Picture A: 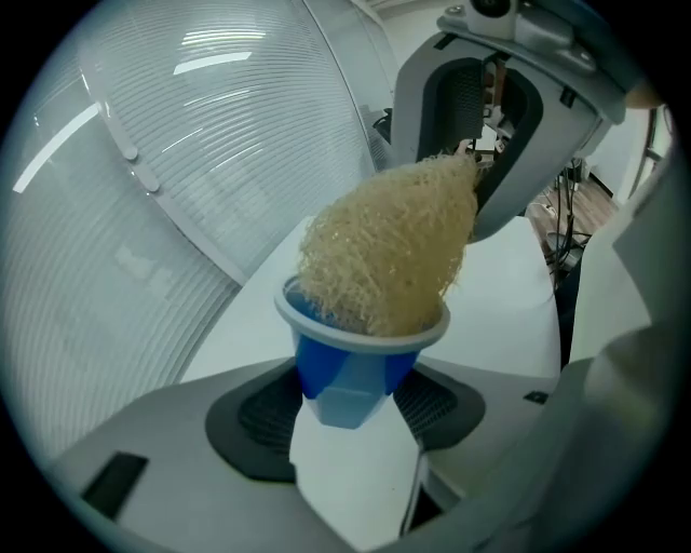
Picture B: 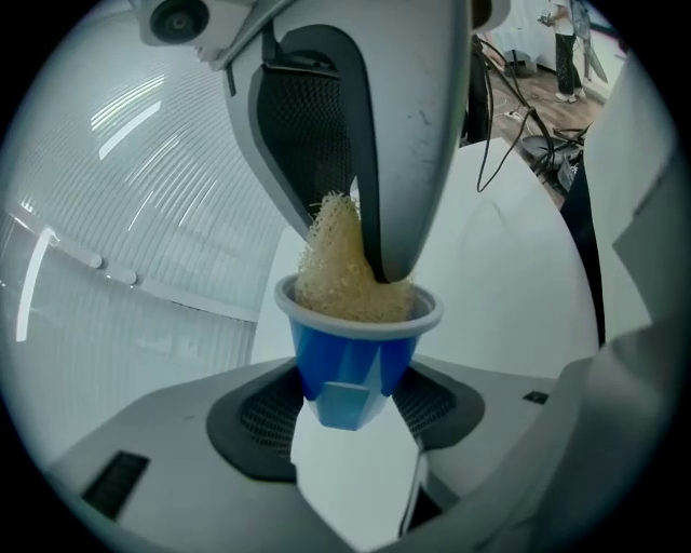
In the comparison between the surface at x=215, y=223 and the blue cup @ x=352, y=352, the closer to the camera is the blue cup @ x=352, y=352.
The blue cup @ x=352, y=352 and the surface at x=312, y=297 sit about 2.7 cm from each other.
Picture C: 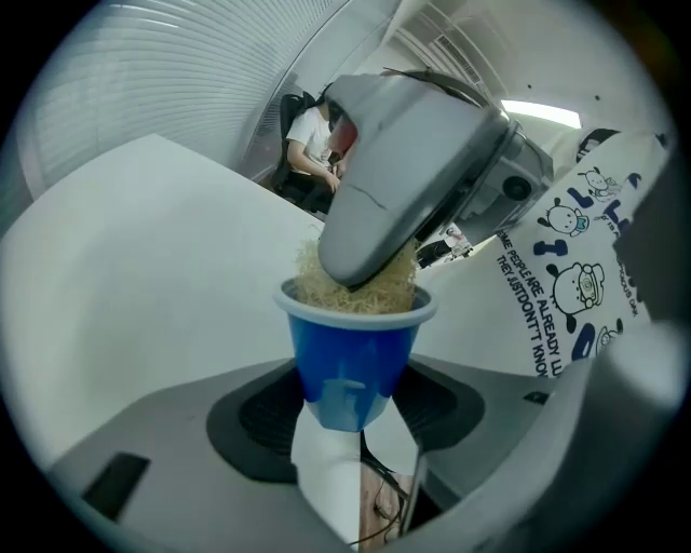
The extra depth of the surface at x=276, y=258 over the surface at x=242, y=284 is 5.5 cm.
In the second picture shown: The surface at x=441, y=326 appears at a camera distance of 15.7 cm.
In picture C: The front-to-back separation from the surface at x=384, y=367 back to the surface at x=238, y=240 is 14.9 cm.
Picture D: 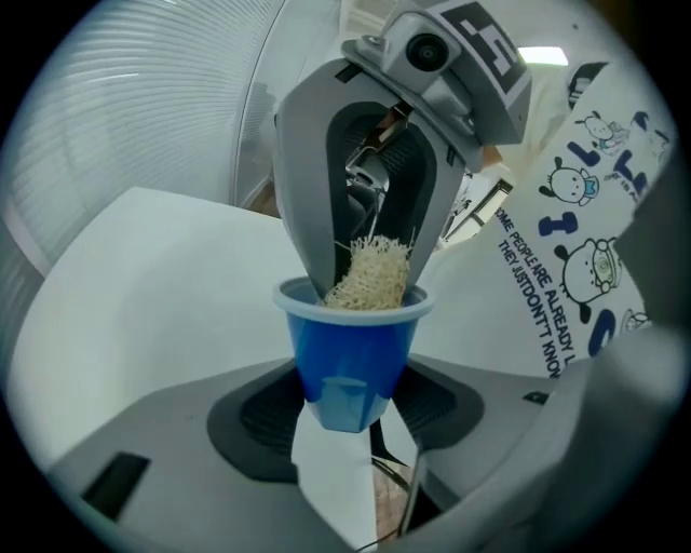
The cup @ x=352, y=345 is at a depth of 4.0 cm.
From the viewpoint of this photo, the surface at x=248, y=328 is 18.3 cm away.
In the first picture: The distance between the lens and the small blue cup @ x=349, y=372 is 5.1 cm.
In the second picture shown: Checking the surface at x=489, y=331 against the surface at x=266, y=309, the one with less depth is the surface at x=489, y=331.
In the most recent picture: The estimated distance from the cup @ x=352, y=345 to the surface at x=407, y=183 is 9.0 cm.
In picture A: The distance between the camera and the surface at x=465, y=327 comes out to 15.7 cm.
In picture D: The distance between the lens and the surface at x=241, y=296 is 20.2 cm.
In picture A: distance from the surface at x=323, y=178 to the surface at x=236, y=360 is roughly 67.4 cm
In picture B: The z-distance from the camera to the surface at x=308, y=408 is 20.8 cm.
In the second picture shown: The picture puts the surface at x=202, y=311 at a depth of 31.8 cm.
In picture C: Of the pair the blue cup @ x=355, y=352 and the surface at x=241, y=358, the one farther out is the surface at x=241, y=358.
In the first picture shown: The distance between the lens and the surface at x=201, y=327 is 33.3 cm.
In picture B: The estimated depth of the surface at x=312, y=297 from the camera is 6.2 cm.
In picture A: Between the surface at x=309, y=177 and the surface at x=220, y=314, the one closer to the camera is the surface at x=220, y=314.
